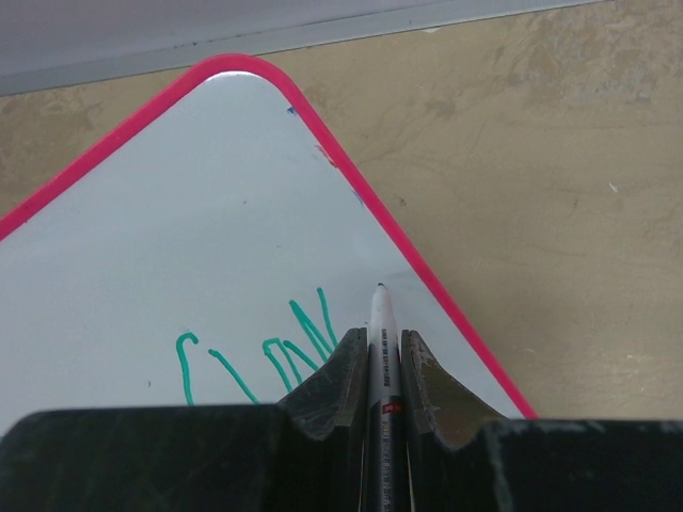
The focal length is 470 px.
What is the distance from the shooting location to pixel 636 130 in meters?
0.288

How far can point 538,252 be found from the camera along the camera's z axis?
0.296 metres

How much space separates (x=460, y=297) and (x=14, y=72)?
1.612 ft

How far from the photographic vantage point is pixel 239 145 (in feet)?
0.571

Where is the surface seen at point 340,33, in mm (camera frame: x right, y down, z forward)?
(0, -181, 380)

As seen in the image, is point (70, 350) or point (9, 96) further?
point (9, 96)

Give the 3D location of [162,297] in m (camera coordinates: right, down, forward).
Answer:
(-0.072, 0.017, 0.197)

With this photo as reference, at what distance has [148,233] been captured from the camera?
0.613 ft

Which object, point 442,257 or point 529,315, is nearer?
point 529,315

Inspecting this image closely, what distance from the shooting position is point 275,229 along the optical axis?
0.187 metres

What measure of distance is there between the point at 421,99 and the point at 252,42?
0.170 m

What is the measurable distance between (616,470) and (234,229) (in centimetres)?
17.0

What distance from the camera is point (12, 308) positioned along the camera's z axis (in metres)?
0.196

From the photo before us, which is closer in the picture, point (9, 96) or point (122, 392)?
point (122, 392)

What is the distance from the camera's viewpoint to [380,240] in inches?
7.43

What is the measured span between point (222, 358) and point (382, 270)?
0.265 ft

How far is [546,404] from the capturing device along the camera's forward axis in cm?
27.9

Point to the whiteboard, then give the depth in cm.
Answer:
[133,224], 18.6 cm
